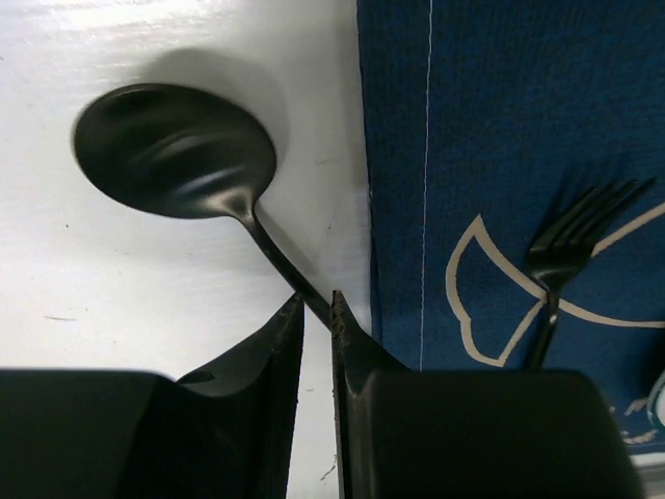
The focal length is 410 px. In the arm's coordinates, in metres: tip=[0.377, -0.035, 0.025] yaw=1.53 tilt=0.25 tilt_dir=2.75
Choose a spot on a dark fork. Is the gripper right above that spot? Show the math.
Dark fork: pixel (559, 252)
Spot straight below the gripper: (314, 277)
Offset right in the image ≈ 0.095 m
Offset up in the image ≈ 0.010 m
Image right, in the arm's axes = (cos(yaw), sin(yaw)) = (cos(1.53), sin(1.53)) = (0.041, 0.999)
Image up, in the arm's axes = (-sin(yaw), cos(yaw)) = (-0.999, 0.041)
Move = offset right * image right + offset up * image up = 0.095 * (0.041, 0.999) + 0.010 * (-0.999, 0.041) = (-0.006, 0.095) m
Goal = tip + move = (0.377, -0.035) + (-0.006, 0.095) = (0.371, 0.060) m
Length of the move = sqrt((-0.006)^2 + 0.095^2) = 0.095 m
Lined up (within 0.02 m)? 0.095 >= 0.02, so no
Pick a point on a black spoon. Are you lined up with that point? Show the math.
Black spoon: pixel (174, 151)
Spot straight below the gripper: (314, 277)
Offset right in the image ≈ -0.039 m
Offset up in the image ≈ 0.057 m
Image right, in the arm's axes = (cos(yaw), sin(yaw)) = (cos(1.53), sin(1.53)) = (0.041, 0.999)
Image up, in the arm's axes = (-sin(yaw), cos(yaw)) = (-0.999, 0.041)
Move = offset right * image right + offset up * image up = -0.039 * (0.041, 0.999) + 0.057 * (-0.999, 0.041) = (-0.059, -0.037) m
Goal = tip + move = (0.377, -0.035) + (-0.059, -0.037) = (0.318, -0.072) m
Length of the move = sqrt((-0.059)^2 + (-0.037)^2) = 0.070 m
Lined up (within 0.02 m)? 0.070 >= 0.02, so no
